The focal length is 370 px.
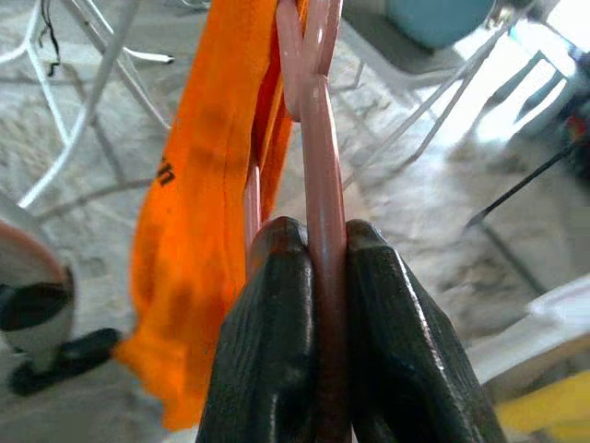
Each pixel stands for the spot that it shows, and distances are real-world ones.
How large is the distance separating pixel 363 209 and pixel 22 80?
1.04 meters

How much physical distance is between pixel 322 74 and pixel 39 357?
0.72 metres

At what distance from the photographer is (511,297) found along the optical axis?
1.09 m

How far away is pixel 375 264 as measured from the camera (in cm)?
6.7

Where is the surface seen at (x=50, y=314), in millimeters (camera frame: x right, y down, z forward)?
(-327, 131, 500)

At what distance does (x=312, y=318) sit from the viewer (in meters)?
0.06

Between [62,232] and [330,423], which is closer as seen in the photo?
[330,423]

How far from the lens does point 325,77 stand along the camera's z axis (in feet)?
0.32

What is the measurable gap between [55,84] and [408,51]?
0.98 meters

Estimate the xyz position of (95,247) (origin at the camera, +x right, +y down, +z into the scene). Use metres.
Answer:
(-0.455, 0.071, 0.853)

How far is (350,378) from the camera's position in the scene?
6.5cm

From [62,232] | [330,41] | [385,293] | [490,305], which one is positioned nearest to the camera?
[385,293]

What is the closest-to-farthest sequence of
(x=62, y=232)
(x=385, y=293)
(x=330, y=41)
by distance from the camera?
(x=385, y=293) < (x=330, y=41) < (x=62, y=232)

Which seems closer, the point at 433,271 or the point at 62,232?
the point at 62,232

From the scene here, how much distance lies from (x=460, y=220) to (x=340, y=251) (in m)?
1.26

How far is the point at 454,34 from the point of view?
928 millimetres

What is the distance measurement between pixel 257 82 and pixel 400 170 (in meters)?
1.20

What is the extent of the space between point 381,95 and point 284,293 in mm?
1538

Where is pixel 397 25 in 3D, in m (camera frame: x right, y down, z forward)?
(0.274, -0.508, 0.994)

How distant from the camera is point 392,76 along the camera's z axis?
879 millimetres

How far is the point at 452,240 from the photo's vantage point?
45.41 inches

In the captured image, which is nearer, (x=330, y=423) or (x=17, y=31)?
(x=330, y=423)

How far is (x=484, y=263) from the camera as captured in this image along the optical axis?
1.14 m
